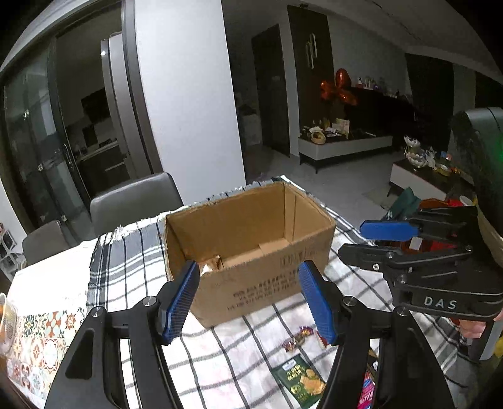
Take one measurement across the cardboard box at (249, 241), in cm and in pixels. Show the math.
Real size: about 19.8 cm
Opposite edges: (234, 195), (271, 303)
Size in pixels = sqrt((271 - 234)^2 + (303 - 195)^2) = 114 px
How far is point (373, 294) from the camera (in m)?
0.291
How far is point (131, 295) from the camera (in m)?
0.348
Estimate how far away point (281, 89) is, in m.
2.323
